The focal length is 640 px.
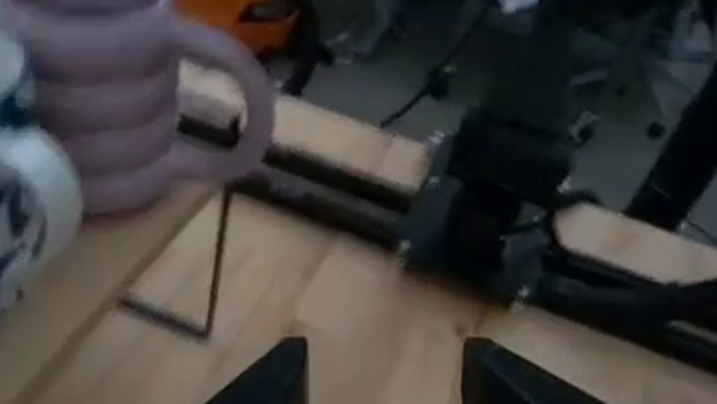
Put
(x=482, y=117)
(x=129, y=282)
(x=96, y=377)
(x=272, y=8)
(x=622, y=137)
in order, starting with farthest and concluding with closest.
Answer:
(x=622, y=137)
(x=272, y=8)
(x=482, y=117)
(x=96, y=377)
(x=129, y=282)

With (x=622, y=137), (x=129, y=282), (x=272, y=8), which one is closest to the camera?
(x=129, y=282)

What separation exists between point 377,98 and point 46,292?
2.50 metres

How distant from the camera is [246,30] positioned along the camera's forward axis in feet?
8.24

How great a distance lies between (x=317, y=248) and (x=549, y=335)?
213 mm

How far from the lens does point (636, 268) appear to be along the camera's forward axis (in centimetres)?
62.8

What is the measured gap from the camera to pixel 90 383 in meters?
0.41

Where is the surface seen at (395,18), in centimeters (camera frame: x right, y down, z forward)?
(17.7, -89.7, 327.1)

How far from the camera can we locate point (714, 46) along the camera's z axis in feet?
9.57

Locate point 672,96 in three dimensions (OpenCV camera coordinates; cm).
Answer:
(144.2, -48.1, 304.4)

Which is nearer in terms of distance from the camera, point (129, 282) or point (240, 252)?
point (129, 282)

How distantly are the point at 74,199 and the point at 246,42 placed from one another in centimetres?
242.3

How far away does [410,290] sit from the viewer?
55.2cm

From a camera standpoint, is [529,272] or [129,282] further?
[529,272]

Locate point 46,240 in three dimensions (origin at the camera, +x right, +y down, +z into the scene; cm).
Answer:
(-11.4, 1.4, 23.0)

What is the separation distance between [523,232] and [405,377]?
178 millimetres

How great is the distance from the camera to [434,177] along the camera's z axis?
0.64 m

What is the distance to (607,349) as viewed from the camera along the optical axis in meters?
0.54

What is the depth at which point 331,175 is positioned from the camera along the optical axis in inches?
24.82

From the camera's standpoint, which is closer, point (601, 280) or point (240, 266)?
point (240, 266)

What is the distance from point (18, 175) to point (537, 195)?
0.39 m

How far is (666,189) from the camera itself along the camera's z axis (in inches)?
70.37

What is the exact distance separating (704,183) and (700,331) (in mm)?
1353
